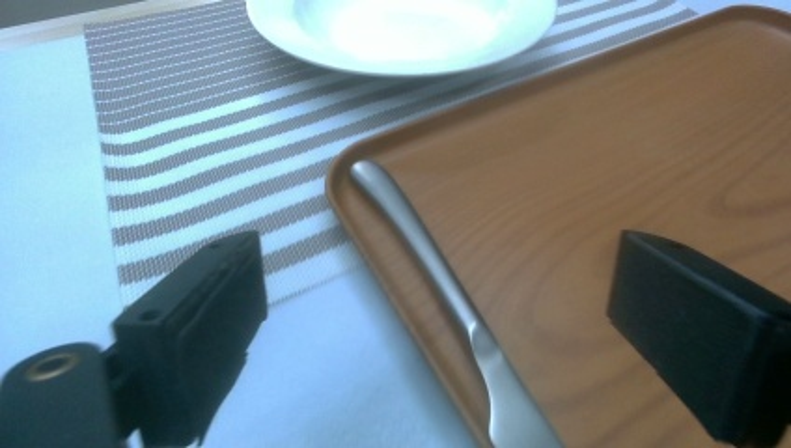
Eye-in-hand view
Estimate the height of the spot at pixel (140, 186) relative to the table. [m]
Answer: approximately 0.000 m
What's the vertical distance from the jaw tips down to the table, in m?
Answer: approximately 0.065 m
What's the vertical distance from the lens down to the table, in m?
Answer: approximately 0.160 m
